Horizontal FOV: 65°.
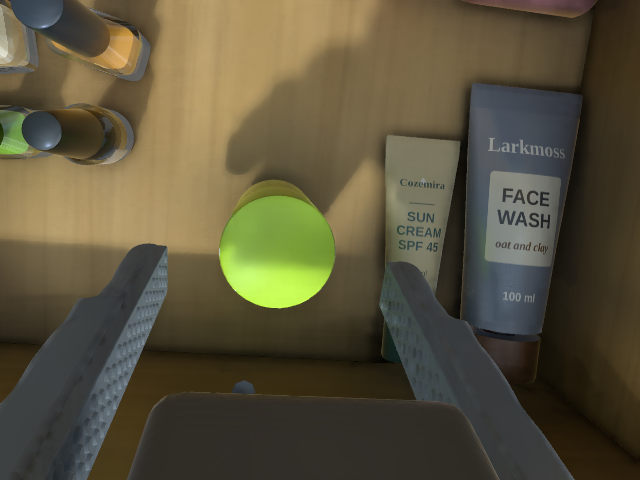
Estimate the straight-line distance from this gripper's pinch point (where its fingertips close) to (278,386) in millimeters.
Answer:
87

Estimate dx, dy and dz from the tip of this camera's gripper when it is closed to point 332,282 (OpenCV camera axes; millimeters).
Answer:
(21, 10, 95)

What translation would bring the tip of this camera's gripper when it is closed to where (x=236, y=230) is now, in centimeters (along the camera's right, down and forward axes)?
(-1.3, -1.5, -0.3)

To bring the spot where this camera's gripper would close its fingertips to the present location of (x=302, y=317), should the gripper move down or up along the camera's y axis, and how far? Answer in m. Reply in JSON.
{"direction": "down", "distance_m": 0.029}

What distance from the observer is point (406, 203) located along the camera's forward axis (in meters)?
0.244

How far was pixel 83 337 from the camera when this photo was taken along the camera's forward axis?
107 mm

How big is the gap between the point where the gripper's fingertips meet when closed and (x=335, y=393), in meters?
0.090

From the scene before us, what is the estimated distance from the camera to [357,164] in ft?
0.830

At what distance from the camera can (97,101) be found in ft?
0.771

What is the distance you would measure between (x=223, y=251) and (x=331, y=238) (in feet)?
0.118

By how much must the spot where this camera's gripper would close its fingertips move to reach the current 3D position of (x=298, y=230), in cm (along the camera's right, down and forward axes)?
(0.7, -1.5, -0.1)

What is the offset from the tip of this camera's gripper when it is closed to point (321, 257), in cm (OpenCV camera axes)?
(1.5, -0.6, 0.1)

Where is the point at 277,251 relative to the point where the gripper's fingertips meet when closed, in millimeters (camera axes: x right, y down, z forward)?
(0, -8, 0)

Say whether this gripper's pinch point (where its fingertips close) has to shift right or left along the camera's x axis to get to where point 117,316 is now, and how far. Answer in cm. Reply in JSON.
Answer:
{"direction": "left", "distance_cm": 3.3}

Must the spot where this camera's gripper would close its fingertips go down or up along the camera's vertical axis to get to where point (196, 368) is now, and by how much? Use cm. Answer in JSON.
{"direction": "down", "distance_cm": 5.0}

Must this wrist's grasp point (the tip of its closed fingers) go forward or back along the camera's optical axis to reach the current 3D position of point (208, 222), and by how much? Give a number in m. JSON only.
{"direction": "forward", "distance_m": 0.083}

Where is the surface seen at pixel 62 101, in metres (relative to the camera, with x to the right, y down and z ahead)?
(-0.119, -0.064, 0.234)

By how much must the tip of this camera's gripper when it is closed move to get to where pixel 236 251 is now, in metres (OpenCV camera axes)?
(-0.013, -0.008, -0.002)

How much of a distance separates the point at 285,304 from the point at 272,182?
2.88 inches

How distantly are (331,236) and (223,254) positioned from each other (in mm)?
36
